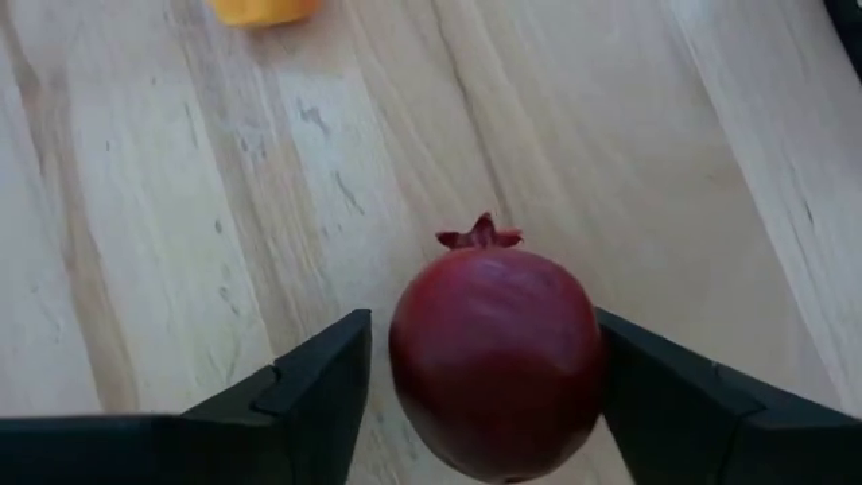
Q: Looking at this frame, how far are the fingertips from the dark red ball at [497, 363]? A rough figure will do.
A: The fingertips are 3 centimetres from the dark red ball at [497, 363].
